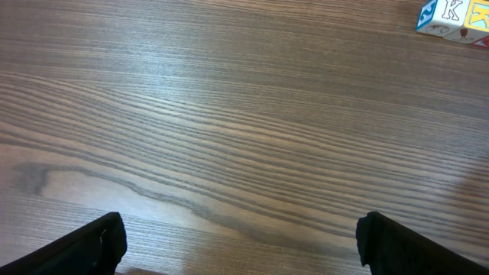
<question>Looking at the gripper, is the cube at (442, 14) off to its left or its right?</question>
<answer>Right</answer>
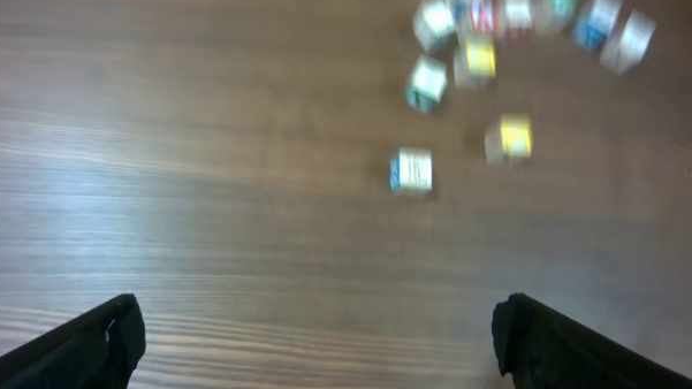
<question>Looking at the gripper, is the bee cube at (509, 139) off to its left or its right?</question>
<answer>Right</answer>
